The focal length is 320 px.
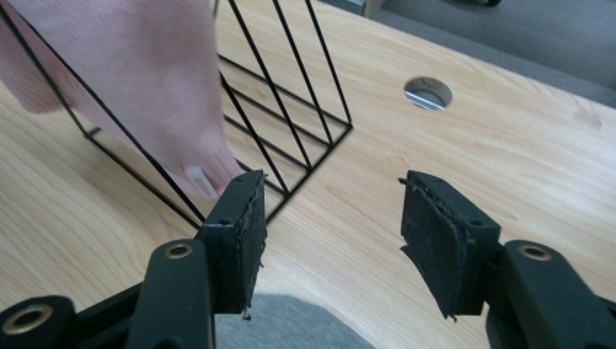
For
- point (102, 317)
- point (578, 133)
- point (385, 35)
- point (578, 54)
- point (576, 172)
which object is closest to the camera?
point (102, 317)

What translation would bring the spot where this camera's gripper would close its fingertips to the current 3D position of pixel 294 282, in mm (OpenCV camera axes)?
(-18, 69, 108)

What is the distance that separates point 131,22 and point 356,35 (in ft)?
0.975

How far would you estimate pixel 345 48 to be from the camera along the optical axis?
36.5 cm

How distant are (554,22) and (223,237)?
1886 millimetres

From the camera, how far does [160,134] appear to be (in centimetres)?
17.2

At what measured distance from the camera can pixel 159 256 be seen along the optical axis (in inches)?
2.58

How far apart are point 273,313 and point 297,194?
93mm

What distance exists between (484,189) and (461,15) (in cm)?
150.0

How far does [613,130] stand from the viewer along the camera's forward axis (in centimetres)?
30.0

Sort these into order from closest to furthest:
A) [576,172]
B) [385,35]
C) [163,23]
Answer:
[163,23]
[576,172]
[385,35]

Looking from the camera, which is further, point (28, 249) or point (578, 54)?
point (578, 54)

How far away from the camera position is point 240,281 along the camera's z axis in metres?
0.073

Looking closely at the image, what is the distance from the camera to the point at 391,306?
212 millimetres

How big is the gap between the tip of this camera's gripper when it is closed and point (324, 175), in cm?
15.7

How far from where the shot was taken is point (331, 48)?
0.364 meters

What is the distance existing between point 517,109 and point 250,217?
332mm

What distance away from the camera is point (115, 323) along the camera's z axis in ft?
0.201

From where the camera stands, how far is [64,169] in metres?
0.269

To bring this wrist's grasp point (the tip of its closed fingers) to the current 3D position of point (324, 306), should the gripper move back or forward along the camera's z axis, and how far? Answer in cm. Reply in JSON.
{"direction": "forward", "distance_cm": 10.0}

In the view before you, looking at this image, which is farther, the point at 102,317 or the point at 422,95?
the point at 422,95

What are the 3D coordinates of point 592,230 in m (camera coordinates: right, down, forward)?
(0.221, 0.044, 0.243)

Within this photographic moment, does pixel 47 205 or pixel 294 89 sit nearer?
pixel 47 205

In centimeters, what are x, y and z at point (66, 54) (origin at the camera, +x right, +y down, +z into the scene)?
(-11.2, -5.6, 14.6)

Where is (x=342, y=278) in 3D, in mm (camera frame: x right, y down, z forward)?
(24, 73, 222)

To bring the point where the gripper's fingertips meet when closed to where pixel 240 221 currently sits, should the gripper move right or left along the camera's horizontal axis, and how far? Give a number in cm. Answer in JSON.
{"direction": "left", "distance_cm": 2.5}

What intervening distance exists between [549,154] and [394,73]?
0.544 ft
